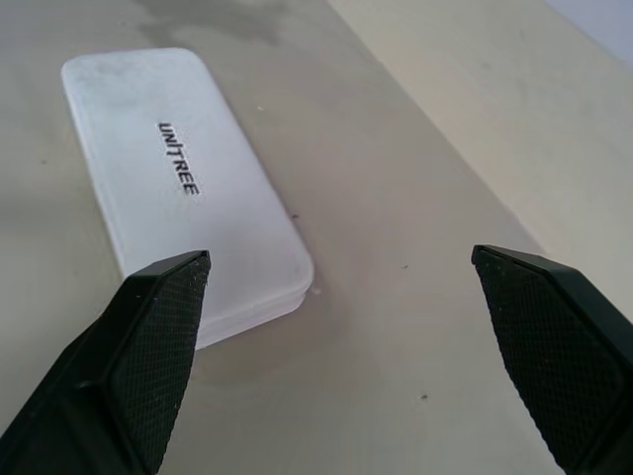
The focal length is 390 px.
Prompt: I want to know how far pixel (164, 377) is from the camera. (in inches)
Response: 2.8 in or so.

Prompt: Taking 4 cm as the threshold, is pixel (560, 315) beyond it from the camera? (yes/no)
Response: yes

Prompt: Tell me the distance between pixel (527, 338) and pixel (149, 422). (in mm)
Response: Straight line: 73 mm.

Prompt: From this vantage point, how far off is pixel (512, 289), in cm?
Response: Roughly 8.4 cm from the viewpoint.

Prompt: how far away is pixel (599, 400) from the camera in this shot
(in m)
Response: Depth: 0.060 m.

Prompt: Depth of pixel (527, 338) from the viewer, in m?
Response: 0.078 m from the camera.

